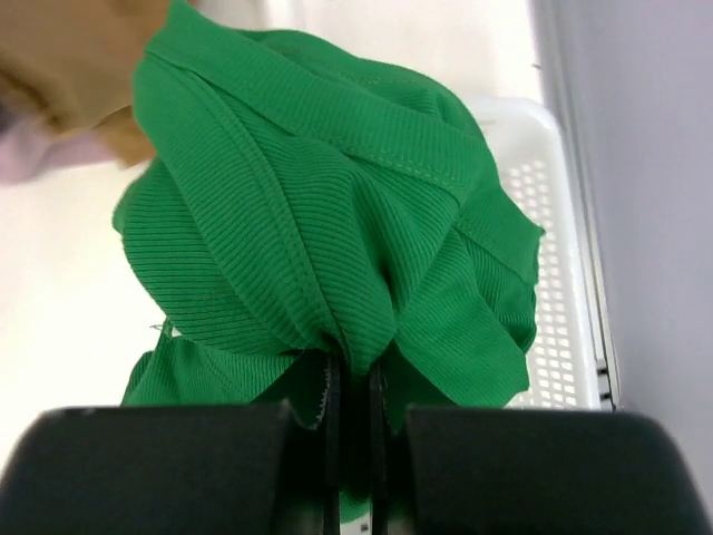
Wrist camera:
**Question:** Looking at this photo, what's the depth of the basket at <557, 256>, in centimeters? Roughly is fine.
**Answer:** 37 cm.

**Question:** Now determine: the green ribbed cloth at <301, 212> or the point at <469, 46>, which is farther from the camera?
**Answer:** The point at <469, 46>.

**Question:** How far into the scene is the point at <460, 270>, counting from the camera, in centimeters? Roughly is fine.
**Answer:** Its depth is about 15 cm.

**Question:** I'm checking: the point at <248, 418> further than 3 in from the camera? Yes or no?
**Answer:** No.

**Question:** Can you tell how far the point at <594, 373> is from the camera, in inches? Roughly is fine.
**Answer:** Somewhere near 15 in.

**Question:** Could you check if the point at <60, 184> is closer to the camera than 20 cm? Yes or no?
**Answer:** No.

